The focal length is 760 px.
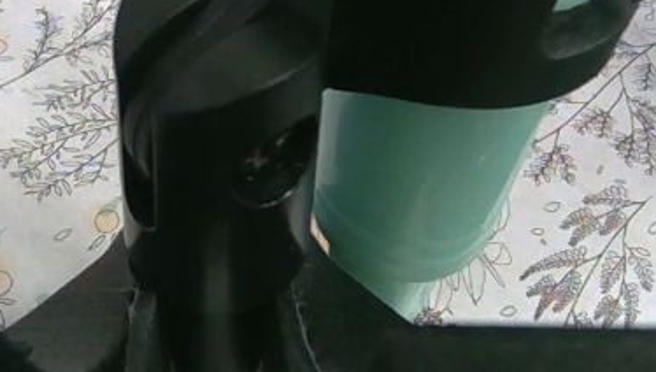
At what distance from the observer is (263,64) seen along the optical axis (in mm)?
72

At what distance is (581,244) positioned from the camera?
0.905 feet

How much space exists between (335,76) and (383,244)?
1.62 inches

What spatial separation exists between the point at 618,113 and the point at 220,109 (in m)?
0.275

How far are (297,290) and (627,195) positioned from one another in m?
0.226

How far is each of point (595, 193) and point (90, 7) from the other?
8.09 inches

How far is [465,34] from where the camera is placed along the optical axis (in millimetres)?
78

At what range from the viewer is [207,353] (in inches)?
3.96

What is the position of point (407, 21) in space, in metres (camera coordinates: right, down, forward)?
(0.008, -0.017, 0.078)

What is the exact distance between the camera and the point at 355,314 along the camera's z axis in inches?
3.49

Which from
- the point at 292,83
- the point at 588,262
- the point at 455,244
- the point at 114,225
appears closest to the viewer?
the point at 292,83

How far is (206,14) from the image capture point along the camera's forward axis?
0.247ft

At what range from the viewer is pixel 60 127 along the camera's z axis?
25.7 cm

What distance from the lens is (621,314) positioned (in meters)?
0.263

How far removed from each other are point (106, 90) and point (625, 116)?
0.204m

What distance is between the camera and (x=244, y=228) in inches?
3.30

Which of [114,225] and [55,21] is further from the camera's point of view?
[55,21]

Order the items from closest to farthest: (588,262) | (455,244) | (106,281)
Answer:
(106,281) → (455,244) → (588,262)

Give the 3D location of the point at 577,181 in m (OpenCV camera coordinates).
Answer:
(0.091, -0.003, 0.291)

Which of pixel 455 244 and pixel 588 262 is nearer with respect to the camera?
pixel 455 244

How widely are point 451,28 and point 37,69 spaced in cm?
22.7

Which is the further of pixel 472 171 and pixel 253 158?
pixel 472 171

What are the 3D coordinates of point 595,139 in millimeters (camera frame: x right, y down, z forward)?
(102, -19, 304)
